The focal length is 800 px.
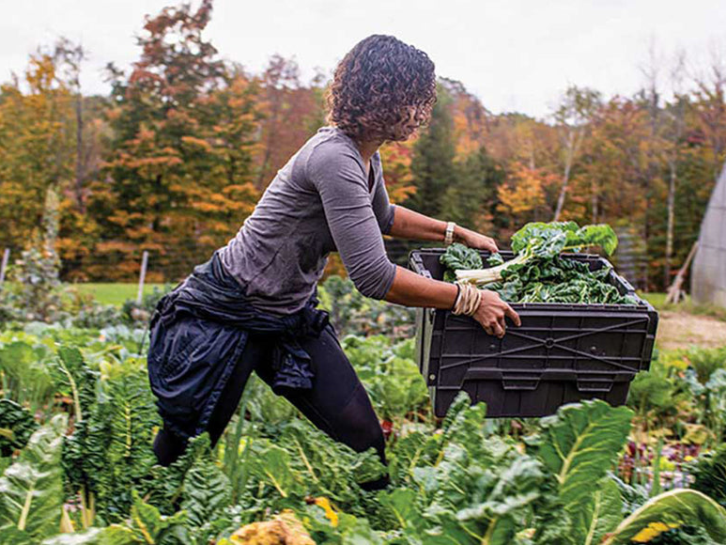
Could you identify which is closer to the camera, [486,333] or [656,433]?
[486,333]

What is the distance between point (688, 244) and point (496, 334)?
18.5 metres

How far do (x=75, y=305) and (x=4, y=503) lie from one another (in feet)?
24.1

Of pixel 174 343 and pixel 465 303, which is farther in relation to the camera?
pixel 174 343

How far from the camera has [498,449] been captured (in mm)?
1199

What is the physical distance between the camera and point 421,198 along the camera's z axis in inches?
747

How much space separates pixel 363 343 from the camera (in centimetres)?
488

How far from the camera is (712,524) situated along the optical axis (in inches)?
52.2

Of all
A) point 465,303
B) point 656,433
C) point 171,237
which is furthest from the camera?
point 171,237

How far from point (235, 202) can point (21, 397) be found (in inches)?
585

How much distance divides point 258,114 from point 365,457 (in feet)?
61.3

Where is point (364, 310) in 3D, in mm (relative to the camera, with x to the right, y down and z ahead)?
(18, 330, 6925)

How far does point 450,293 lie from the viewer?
6.38 feet

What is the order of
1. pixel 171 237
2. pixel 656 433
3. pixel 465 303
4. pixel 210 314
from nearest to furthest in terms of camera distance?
pixel 465 303
pixel 210 314
pixel 656 433
pixel 171 237

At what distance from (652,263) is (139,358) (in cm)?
1730

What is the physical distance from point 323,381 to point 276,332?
20 centimetres

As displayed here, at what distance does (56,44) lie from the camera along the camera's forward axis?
20581 mm

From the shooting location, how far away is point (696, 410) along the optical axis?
4059 mm

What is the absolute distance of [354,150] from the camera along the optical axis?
81.9 inches

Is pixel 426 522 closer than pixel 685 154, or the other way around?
pixel 426 522

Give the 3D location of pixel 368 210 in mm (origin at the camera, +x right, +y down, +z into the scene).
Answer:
(15, -156, 2031)

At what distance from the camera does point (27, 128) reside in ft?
64.2

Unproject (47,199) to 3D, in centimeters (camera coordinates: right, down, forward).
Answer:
(-306, -71, 792)
